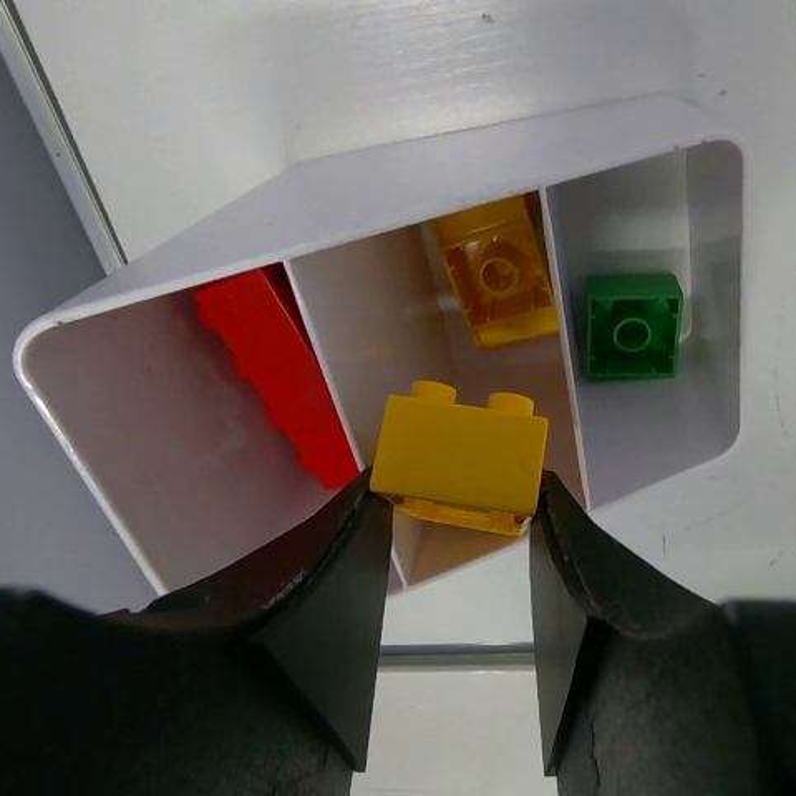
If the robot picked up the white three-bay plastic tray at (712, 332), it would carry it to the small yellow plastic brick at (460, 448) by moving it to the left in the frame.
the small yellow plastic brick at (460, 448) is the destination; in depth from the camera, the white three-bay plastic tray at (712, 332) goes closer
